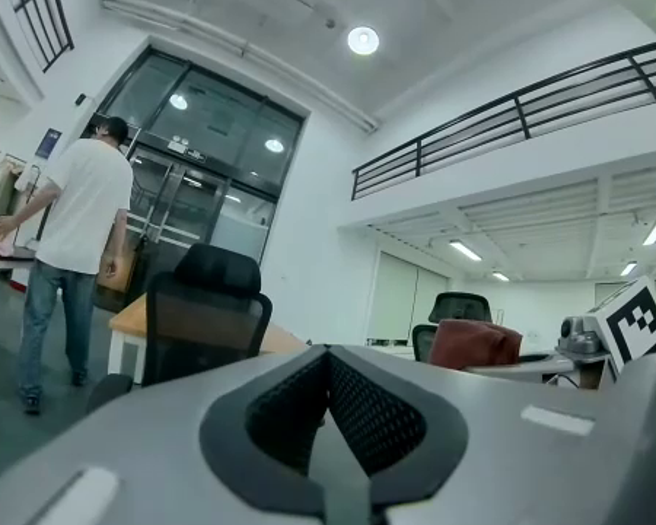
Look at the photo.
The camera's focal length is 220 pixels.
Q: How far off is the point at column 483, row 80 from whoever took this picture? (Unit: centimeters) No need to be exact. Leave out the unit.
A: 224
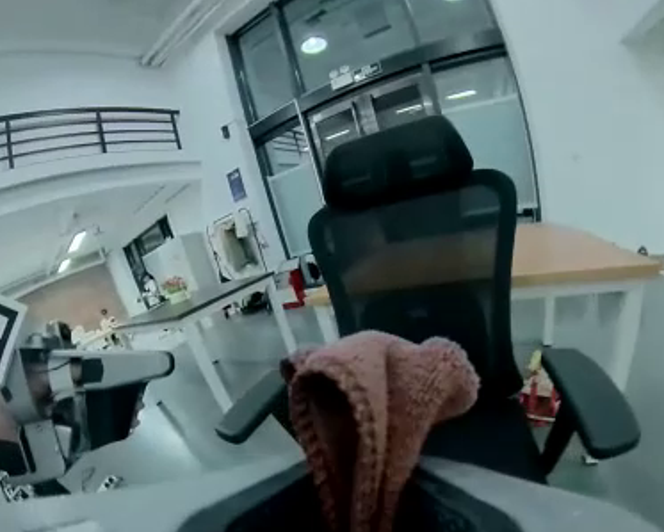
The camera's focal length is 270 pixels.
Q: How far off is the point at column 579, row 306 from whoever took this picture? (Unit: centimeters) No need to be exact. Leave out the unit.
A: 161
